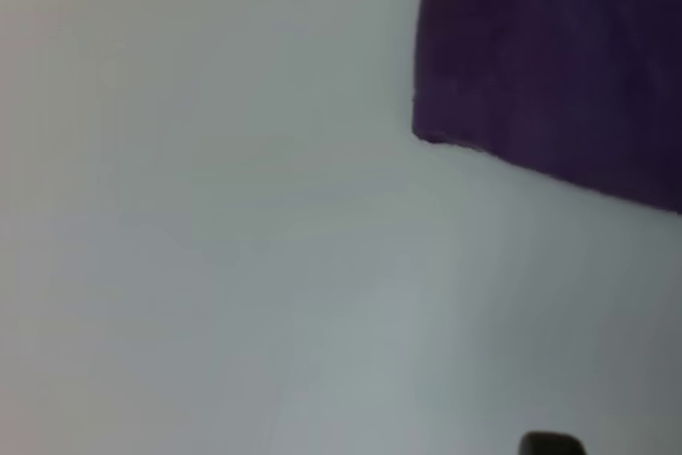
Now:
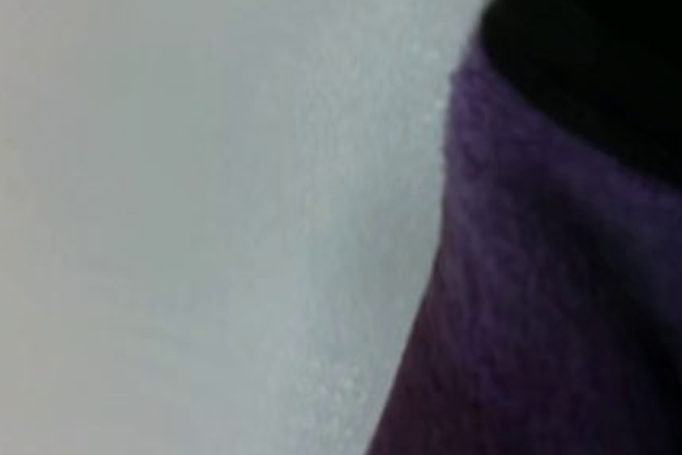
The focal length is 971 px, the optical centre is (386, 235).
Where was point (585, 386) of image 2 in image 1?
out of view
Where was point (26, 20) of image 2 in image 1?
out of view
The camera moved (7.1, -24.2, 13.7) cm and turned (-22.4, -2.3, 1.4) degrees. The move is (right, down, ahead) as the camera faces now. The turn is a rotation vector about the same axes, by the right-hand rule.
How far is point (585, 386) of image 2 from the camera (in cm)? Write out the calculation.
Same point in image 1: out of view, so can't triangulate
Estimated depth ~ 12.9 cm
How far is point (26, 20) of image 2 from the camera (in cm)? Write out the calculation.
Same point in image 1: out of view, so can't triangulate
Estimated depth ~ 11.6 cm
